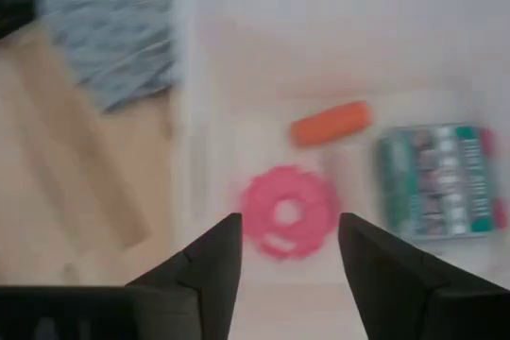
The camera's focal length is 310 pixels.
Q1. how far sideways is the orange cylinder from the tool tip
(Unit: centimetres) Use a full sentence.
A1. Compared with the fingertips, the orange cylinder sits off to the side by 10.0cm to the right.

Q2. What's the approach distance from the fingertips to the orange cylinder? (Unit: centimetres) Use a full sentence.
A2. The approach-axis offset between the TCP and the orange cylinder is 31.9cm.

